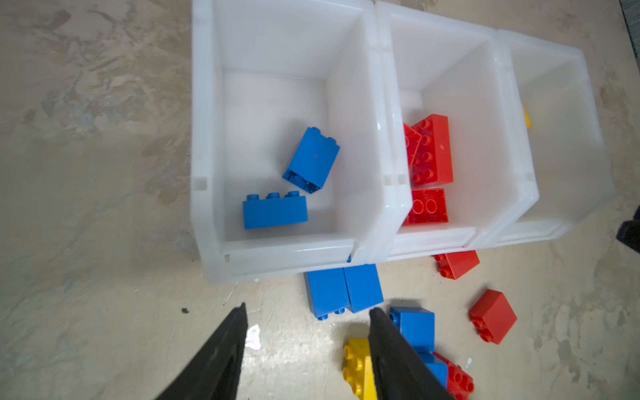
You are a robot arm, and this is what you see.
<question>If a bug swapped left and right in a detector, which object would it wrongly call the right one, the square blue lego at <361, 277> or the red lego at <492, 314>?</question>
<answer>The square blue lego.</answer>
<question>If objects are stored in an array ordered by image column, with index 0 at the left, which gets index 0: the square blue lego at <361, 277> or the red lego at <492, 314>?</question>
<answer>The square blue lego.</answer>
